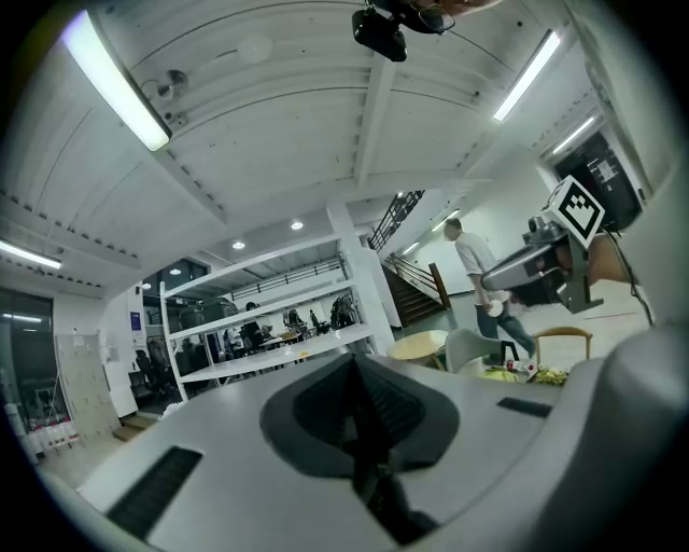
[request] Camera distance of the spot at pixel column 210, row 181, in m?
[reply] 1.332 m
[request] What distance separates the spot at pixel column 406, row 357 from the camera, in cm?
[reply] 121.2 cm
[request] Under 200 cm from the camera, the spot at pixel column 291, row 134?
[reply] yep
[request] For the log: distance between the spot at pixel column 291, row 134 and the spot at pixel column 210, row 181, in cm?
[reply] 102.8 cm
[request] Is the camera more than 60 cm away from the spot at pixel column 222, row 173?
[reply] yep
